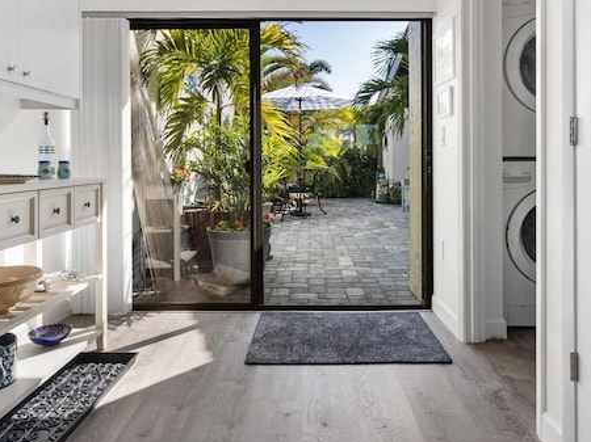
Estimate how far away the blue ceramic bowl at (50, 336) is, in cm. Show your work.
Edge pixels: (28, 335), (72, 329)
Actual size ~ 22.8 cm
Apparent size = sqrt((72 - 28)**2 + (335 - 329)**2) = 44 px
Focal length ~ 500 px
Distance from the camera = focal length * actual size / apparent size = 500 * 22.8 / 44 = 259.1 cm
